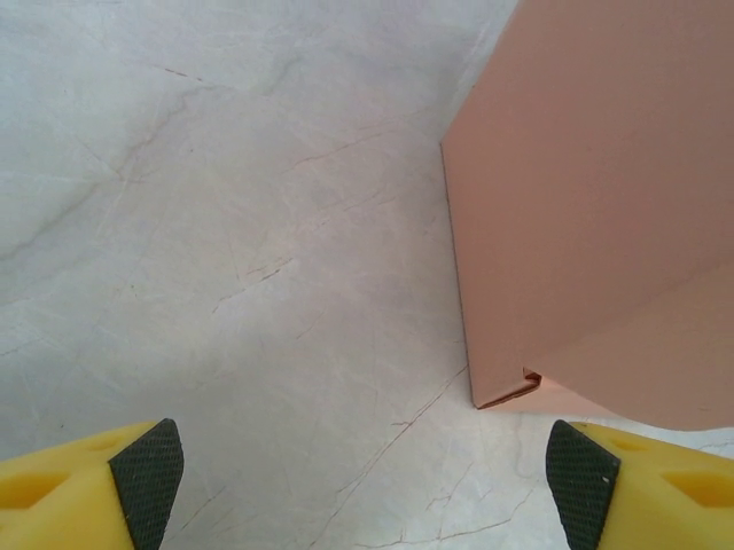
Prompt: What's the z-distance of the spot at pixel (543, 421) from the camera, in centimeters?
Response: 19.3

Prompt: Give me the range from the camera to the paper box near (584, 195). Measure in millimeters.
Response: 117

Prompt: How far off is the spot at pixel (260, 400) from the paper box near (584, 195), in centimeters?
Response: 12.1

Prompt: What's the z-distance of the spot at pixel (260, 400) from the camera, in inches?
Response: 6.3

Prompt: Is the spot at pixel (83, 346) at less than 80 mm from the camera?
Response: Nope.

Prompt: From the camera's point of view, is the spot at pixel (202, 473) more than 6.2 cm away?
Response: Yep.

